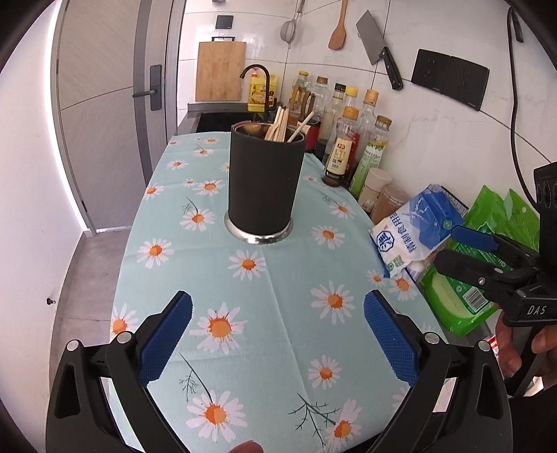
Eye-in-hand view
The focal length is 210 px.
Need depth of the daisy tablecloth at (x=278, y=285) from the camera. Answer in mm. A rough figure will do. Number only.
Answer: 289
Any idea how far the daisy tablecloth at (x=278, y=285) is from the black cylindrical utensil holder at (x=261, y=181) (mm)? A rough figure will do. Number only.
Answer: 141
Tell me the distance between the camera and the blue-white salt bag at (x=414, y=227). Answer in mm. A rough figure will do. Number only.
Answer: 324
